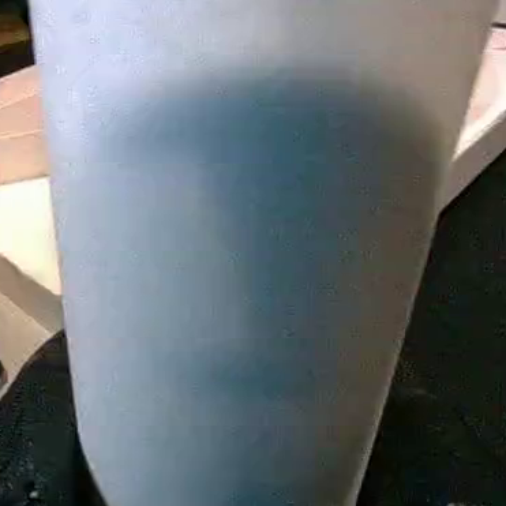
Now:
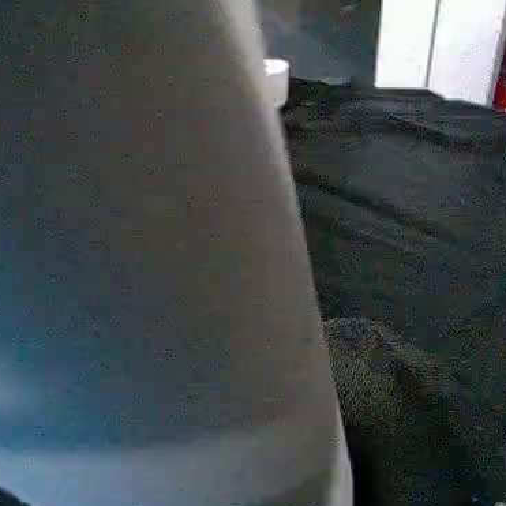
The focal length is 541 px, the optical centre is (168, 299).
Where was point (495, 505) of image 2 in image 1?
on the gripper
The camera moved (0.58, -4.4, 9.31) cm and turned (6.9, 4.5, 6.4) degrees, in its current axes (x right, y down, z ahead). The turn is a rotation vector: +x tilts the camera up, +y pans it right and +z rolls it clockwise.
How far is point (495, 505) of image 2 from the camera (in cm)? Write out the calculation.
In image 1: it moves with the camera, so can't triangulate
Depth by eye ≈ 6.1 cm
